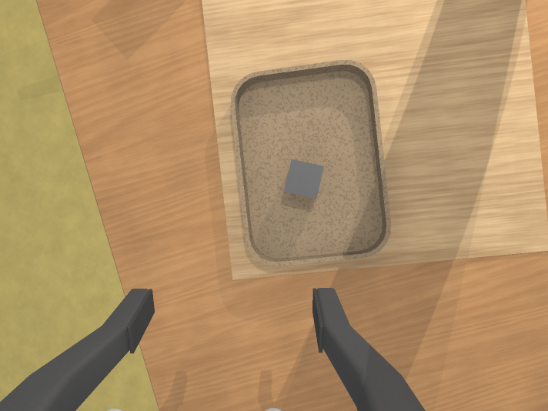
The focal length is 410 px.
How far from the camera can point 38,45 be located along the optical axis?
140.4 cm

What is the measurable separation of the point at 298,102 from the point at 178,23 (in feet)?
0.527

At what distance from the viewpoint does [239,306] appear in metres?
0.449

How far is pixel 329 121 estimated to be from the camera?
1.412 feet

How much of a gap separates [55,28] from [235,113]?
9.35 inches

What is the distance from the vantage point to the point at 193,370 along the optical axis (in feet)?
1.492

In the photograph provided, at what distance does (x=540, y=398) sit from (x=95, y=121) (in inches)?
22.22

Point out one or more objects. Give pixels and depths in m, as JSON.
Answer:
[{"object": "tray", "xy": [316, 132], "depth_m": 0.432}, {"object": "block", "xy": [304, 178], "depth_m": 0.401}]

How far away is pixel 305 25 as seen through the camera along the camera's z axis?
0.433 meters

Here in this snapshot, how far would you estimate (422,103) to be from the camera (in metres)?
0.425

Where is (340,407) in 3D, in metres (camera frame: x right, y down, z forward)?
(0.072, 0.220, 0.442)

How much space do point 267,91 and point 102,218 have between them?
0.764ft

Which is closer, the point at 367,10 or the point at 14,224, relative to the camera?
the point at 367,10

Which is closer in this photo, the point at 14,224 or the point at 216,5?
the point at 216,5

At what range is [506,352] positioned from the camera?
426mm

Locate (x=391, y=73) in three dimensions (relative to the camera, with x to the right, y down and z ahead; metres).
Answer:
(0.124, -0.139, 0.427)

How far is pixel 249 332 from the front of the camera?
0.448 meters
